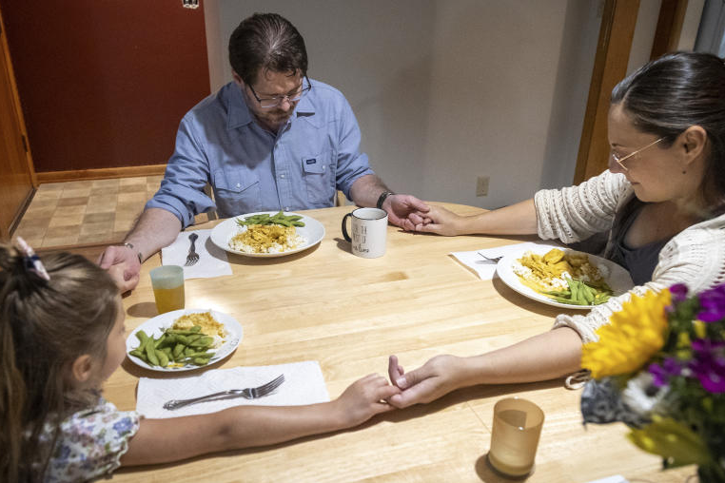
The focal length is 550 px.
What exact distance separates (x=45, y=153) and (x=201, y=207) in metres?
3.55

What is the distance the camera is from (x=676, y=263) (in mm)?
1101

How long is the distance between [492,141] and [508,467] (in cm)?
309

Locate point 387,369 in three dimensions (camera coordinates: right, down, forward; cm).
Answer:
(5, 24, 104)

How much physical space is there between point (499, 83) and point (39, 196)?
366 cm

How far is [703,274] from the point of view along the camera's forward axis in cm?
108

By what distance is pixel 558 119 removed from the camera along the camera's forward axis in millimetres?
3734

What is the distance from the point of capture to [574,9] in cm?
345

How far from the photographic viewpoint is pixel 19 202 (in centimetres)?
400

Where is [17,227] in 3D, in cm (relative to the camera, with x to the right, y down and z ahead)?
(-242, -10, 381)

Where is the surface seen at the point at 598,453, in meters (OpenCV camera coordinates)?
(0.36, 0.33, 0.86)

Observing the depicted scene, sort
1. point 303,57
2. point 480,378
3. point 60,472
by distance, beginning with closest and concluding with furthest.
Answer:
1. point 60,472
2. point 480,378
3. point 303,57

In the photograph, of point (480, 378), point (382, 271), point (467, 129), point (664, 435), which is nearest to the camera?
point (664, 435)

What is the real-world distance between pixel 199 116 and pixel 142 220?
519 millimetres

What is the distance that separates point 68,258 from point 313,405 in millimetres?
463

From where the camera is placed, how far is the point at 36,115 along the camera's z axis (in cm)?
449

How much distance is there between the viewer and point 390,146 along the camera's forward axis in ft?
11.4

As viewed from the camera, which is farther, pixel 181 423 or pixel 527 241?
pixel 527 241

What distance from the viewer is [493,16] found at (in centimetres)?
333

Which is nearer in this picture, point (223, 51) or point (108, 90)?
point (223, 51)

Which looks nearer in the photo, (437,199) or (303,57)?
(303,57)

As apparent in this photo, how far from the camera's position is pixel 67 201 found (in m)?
4.34

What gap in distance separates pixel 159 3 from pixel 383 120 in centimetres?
244
